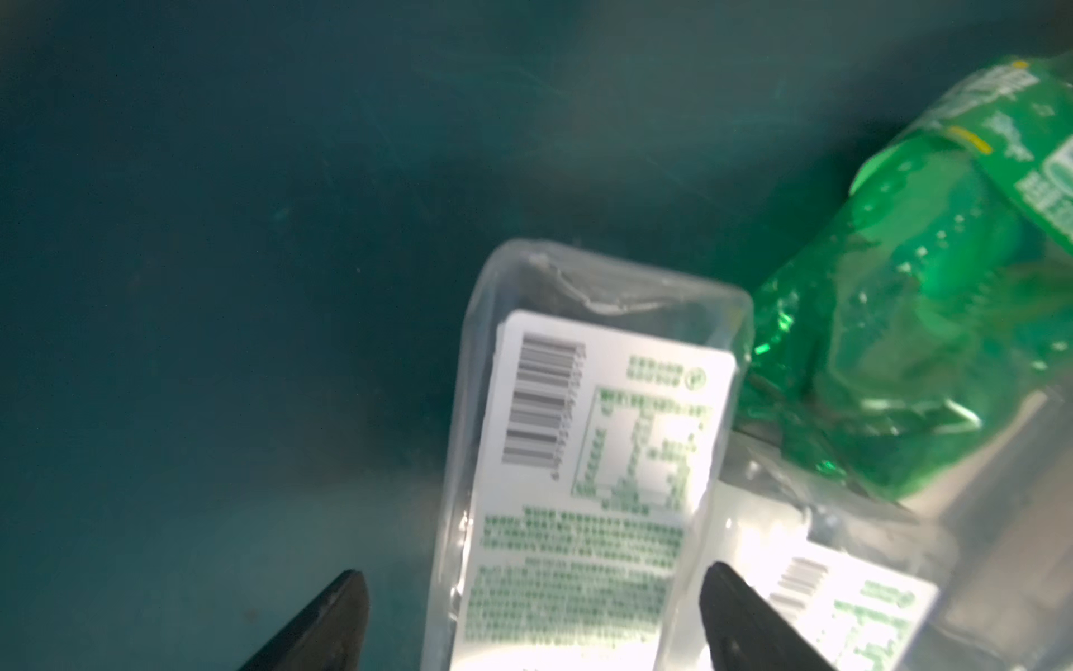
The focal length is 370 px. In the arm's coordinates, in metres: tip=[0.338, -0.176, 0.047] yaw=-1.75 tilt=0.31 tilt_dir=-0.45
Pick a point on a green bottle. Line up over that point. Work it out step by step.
Green bottle: at (914, 317)
Spot straight below the gripper: (526, 580)
Gap right in the picture ≈ 0.093 m
Gap up in the picture ≈ 0.060 m
Picture right, in the arm's axes = (cos(yaw), sin(yaw)) = (cos(-1.75), sin(-1.75)) = (-0.178, -0.984)
Picture up, in the arm's axes = (-sin(yaw), cos(yaw)) = (0.984, -0.178)
Move = gap right × picture right + gap up × picture up = 0.093 × (-0.178, -0.984) + 0.060 × (0.984, -0.178) = (0.042, -0.102) m
New position = tip + move = (0.338, -0.176) + (0.042, -0.102) = (0.380, -0.278) m
Distance to move = √(0.042² + (-0.102)²) = 0.110 m
Lined up already (within 0.02 m)? 0.110 ≥ 0.02, so no
